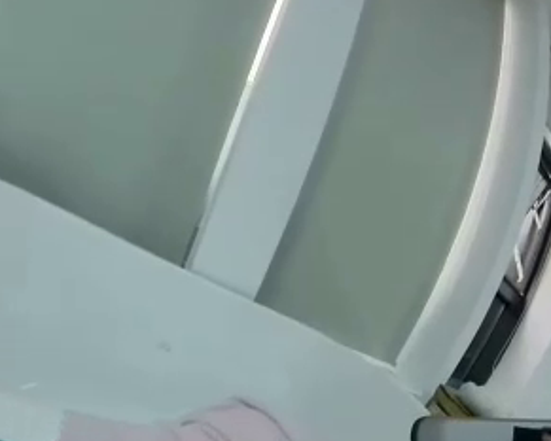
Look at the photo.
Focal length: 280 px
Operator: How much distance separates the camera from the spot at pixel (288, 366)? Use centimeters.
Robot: 78.2 centimeters
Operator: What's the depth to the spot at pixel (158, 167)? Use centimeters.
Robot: 85.4 centimeters
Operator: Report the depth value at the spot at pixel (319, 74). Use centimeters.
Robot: 85.3 centimeters
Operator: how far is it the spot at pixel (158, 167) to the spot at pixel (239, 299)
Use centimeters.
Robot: 47.2 centimeters
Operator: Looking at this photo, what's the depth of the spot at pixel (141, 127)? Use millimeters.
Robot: 836 millimeters
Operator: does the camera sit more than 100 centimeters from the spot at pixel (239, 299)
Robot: no
